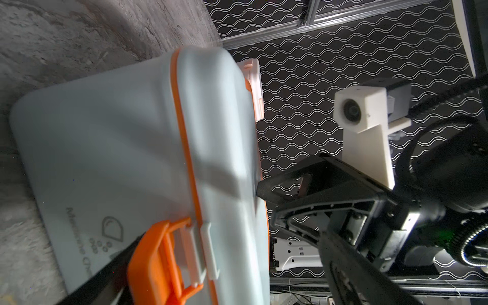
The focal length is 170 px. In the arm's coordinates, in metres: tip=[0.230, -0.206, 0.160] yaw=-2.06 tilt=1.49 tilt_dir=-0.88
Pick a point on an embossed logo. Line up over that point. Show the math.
Embossed logo: at (113, 232)
Spot straight below the gripper: (225, 241)
Error right in the picture ≈ -0.002 m
Error up in the picture ≈ 0.008 m
Picture right, in the arm's axes = (cos(yaw), sin(yaw)) = (cos(-2.06), sin(-2.06)) = (-0.470, -0.883)
Picture up, in the arm's axes = (-sin(yaw), cos(yaw)) = (0.883, -0.470)
Move = error right × picture right + error up × picture up = -0.002 × (-0.470, -0.883) + 0.008 × (0.883, -0.470) = (0.008, -0.002) m
Goal = tip + move = (0.230, -0.206) + (0.008, -0.002) = (0.238, -0.208) m
Distance to move = √(0.008² + (-0.002)²) = 0.008 m
Lined up before the move (within 0.02 m)? 0.008 < 0.02, so yes
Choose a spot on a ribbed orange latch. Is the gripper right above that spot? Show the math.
Ribbed orange latch: at (158, 253)
Spot straight below the gripper: (225, 241)
Error right in the picture ≈ -0.029 m
Error up in the picture ≈ -0.010 m
Picture right, in the arm's axes = (cos(yaw), sin(yaw)) = (cos(-2.06), sin(-2.06)) = (-0.470, -0.883)
Picture up, in the arm's axes = (-sin(yaw), cos(yaw)) = (0.883, -0.470)
Move = error right × picture right + error up × picture up = -0.029 × (-0.470, -0.883) + (-0.010) × (0.883, -0.470) = (0.005, 0.030) m
Goal = tip + move = (0.230, -0.206) + (0.005, 0.030) = (0.235, -0.176) m
Distance to move = √(0.005² + 0.030²) = 0.030 m
Lined up (within 0.02 m)? 0.030 ≥ 0.02, so no
